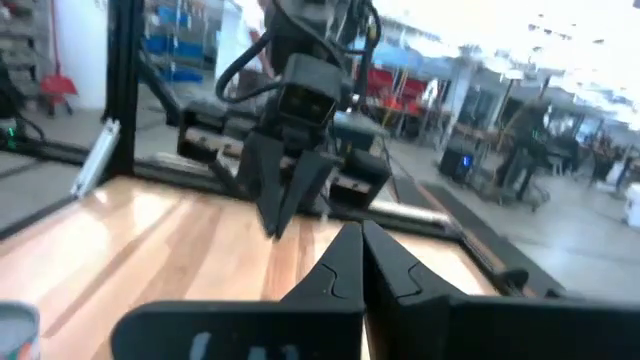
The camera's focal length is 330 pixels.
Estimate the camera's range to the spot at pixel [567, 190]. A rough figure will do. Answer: 4.5 metres
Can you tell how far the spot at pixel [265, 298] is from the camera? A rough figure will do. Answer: 0.4 metres
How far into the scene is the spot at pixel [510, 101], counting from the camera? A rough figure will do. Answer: 4.4 metres
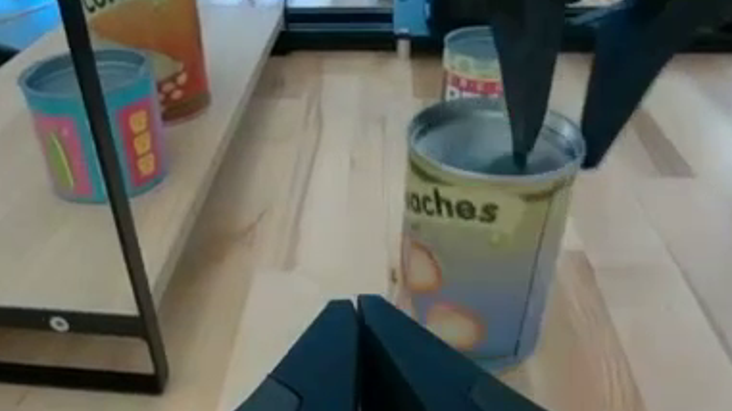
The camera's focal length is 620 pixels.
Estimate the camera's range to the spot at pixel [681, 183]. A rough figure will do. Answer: 0.4 metres
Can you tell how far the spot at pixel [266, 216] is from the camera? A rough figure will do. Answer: 0.4 metres
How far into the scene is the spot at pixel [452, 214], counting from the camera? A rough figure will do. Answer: 0.2 metres
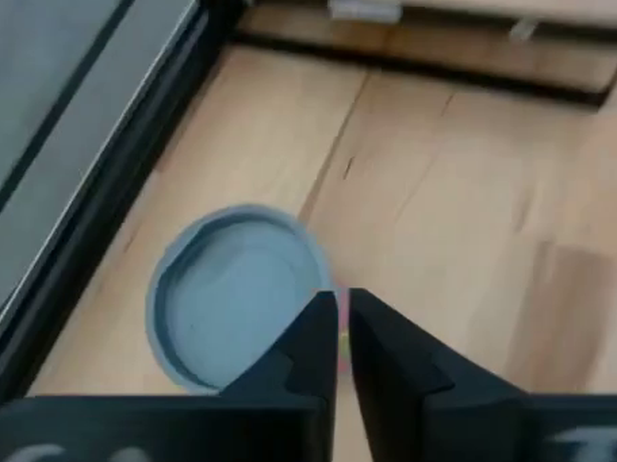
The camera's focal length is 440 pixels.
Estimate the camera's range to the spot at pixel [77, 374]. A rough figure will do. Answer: 0.2 metres
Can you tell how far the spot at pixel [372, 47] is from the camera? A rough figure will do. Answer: 0.2 metres
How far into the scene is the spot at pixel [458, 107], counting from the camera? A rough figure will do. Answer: 0.2 metres
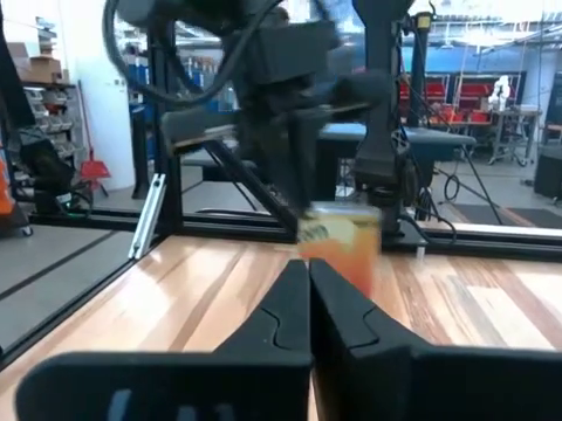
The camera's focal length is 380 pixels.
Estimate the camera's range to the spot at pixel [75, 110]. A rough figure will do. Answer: 4.0 metres
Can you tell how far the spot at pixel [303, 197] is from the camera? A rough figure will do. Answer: 0.3 metres
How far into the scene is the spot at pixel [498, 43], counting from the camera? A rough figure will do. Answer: 4.5 metres
